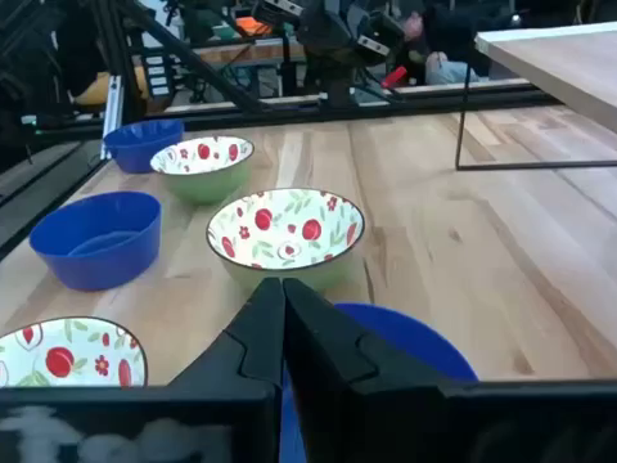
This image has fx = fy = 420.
<question>What is the depth value of the cobalt blue mini bowl at column 95, row 239? Round it.</question>
<answer>43 cm</answer>
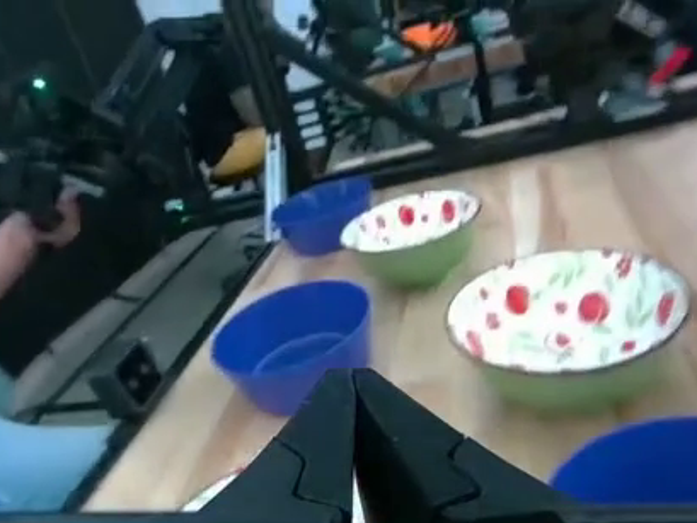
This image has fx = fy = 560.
<question>What is the depth value of the patterned bowl at column 432, row 218? Round it.</question>
<answer>51 cm</answer>
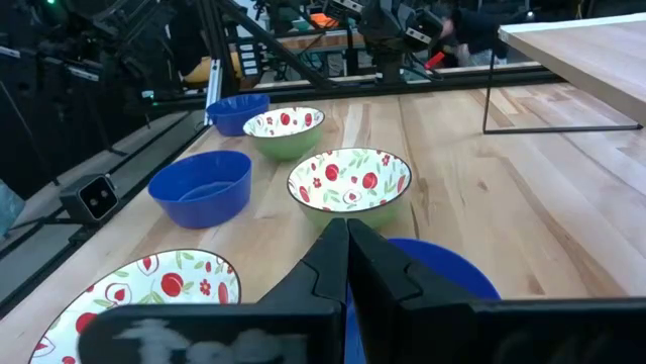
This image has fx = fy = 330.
<question>What is the depth value of the cobalt blue mini bowl at column 200, row 188? Round it.</question>
<answer>44 cm</answer>
